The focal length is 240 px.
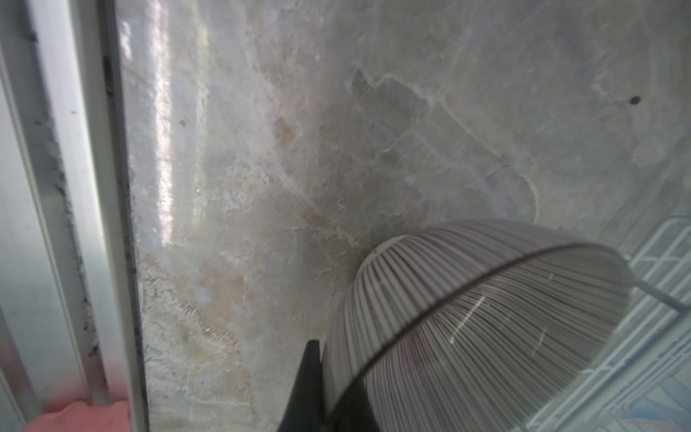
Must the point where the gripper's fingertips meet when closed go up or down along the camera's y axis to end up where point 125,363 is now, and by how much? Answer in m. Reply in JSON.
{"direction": "down", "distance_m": 0.020}

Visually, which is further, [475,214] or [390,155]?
[475,214]

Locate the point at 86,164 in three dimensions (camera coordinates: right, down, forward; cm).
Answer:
(-8.1, -1.6, 8.2)

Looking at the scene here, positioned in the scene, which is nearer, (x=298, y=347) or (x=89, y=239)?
(x=89, y=239)

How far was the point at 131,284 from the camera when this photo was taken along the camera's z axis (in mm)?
105

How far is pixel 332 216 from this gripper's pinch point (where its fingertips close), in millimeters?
53

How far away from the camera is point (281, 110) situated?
0.286ft

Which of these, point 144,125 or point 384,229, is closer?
point 144,125

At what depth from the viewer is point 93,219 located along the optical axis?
9.0 cm

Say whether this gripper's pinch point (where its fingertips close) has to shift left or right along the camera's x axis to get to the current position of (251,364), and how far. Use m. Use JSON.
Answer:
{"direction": "left", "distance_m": 0.044}

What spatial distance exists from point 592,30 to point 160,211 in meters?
0.187

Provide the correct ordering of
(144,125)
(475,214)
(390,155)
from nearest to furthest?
(144,125)
(390,155)
(475,214)

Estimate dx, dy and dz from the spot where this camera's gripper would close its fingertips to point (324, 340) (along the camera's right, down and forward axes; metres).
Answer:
(-0.001, 0.022, 0.055)

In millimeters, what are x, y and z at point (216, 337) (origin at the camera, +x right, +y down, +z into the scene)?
(-59, 60, 129)

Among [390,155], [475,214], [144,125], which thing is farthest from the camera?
[475,214]

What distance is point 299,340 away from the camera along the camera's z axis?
14.4 centimetres

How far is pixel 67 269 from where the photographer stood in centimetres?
9.6

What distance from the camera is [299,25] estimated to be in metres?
0.077

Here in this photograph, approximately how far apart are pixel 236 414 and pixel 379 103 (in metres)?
0.199

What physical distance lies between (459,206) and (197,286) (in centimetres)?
13.4

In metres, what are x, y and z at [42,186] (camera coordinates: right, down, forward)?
(-0.097, -0.010, 0.082)

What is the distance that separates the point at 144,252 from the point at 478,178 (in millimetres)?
155

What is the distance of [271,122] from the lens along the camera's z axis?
0.088 metres

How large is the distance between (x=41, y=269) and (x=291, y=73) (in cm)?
11.8

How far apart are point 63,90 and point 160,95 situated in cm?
2.6

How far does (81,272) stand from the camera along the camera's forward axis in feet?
0.323

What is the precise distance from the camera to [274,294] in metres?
0.124
